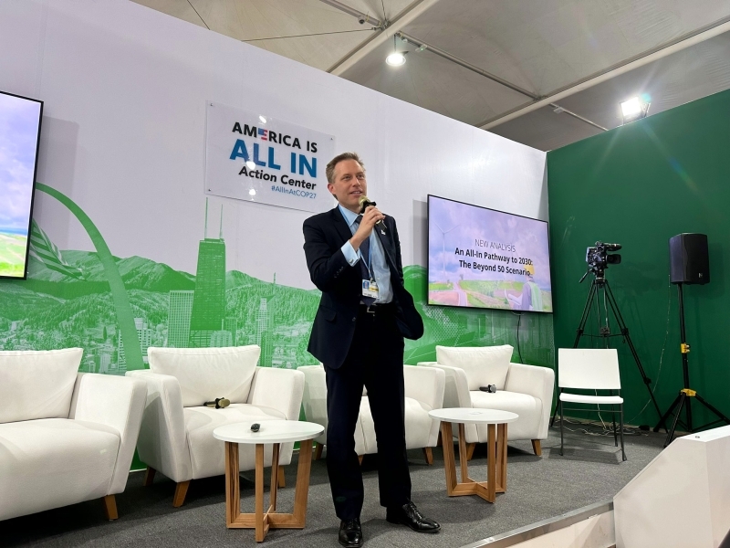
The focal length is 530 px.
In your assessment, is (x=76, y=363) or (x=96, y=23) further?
(x=96, y=23)

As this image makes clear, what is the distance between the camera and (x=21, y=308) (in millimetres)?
2947

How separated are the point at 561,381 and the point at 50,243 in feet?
13.0

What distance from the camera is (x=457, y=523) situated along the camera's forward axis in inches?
92.0

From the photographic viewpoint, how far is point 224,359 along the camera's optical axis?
3.29 meters

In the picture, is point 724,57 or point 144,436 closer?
point 144,436

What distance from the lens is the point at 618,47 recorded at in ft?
18.8

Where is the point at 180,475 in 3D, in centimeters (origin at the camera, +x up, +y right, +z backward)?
(-98, -90, -257)

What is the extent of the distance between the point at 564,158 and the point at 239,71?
384cm

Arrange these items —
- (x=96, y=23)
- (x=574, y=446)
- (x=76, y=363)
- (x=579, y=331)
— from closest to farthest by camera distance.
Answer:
(x=76, y=363) < (x=96, y=23) < (x=574, y=446) < (x=579, y=331)

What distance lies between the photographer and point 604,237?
5.54 meters

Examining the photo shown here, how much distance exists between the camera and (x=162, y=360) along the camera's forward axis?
3043 millimetres

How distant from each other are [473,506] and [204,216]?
249cm

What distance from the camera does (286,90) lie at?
4.18 meters

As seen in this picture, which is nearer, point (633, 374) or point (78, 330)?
point (78, 330)

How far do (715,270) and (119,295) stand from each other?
15.9ft

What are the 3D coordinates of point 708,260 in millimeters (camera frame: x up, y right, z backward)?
(117, 3048, -4680)

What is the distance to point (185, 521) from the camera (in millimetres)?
2369

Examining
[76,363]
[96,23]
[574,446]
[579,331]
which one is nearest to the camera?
[76,363]

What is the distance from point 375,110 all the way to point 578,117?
4.14m

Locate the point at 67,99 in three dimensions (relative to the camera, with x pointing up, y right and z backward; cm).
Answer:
(107, -182, -322)

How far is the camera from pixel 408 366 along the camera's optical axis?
3900 mm

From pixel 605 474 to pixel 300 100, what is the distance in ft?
11.4
